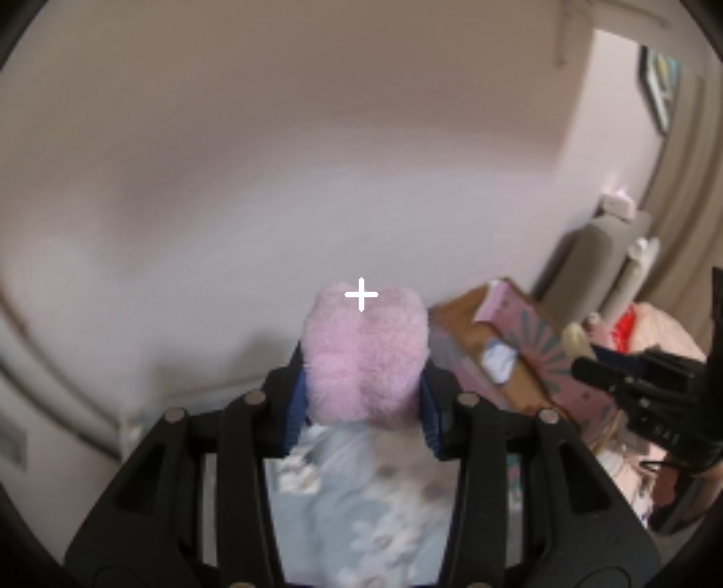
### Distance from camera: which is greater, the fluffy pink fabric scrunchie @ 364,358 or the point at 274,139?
My answer is the point at 274,139.

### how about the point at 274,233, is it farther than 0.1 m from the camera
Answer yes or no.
yes

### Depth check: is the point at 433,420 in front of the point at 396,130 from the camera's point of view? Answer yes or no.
yes

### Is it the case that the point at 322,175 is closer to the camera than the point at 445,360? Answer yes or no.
yes

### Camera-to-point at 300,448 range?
The depth is 0.296 m.

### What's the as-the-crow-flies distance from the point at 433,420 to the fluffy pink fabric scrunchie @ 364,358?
I'd say 0.034 m.

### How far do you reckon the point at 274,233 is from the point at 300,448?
Just about 0.257 m.

